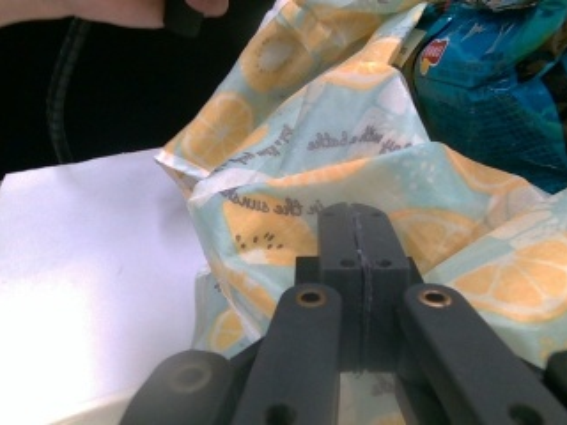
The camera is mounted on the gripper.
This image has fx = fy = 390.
Find out if the packet located at <514, 98> is farther than 6.5 centimeters from the camera
Answer:
yes
How much distance separates the camera from the spot at <298, 170>? No need to be exact.
Answer:
14 centimeters
Find which of the spot at <339, 192> and the spot at <93, 209> lies farther from the camera.
Answer:
the spot at <93, 209>
Between the spot at <105, 232> and the bag located at <339, 133>, what's closest to the camera?
Answer:
the bag located at <339, 133>
The spot at <335, 165> and the spot at <25, 206>: which one is nearer to the camera?
Answer:
the spot at <335, 165>
Give me the depth of the spot at <360, 75>. No need to be exact.
Answer:
14 centimeters
